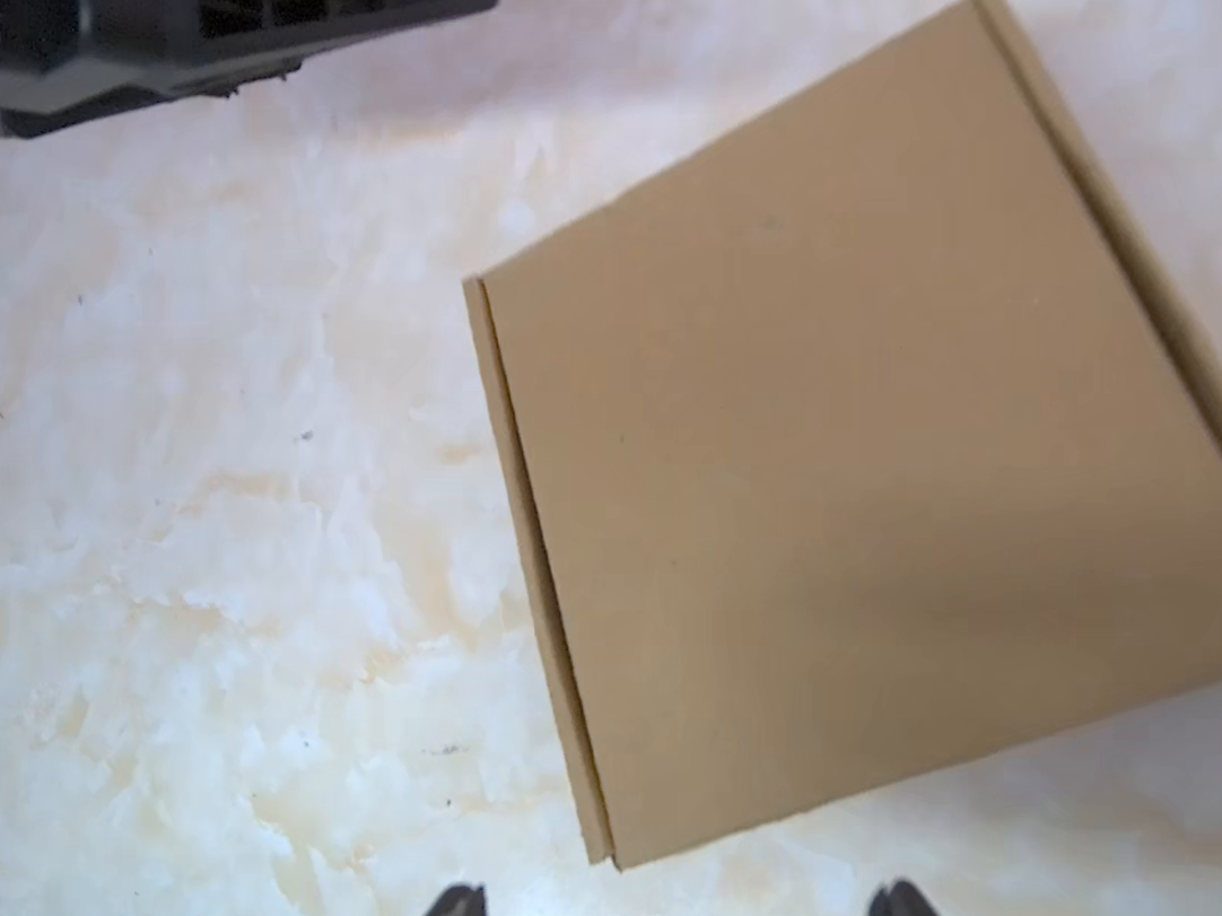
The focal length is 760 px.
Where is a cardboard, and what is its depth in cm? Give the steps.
Location: (908, 517)
Edges: (539, 644), (1180, 302)
Size in the image = √((1180 - 539)² + (644 - 302)²) = 727 px
Actual size ≈ 15.6 cm
Distance from the camera = focal length · actual size / size in the image = 760 · 15.6 / 727 = 16.3 cm
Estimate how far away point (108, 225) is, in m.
0.370
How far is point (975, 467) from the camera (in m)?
0.159
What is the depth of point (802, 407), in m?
0.175
